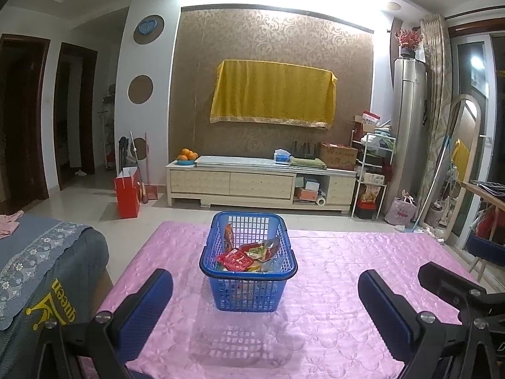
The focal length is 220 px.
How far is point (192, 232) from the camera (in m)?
0.72
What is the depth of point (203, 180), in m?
1.84
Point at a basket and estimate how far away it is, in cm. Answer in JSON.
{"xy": [245, 292], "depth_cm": 39.1}
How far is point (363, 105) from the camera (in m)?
1.97
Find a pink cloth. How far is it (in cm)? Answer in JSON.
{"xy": [311, 358], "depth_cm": 32.3}
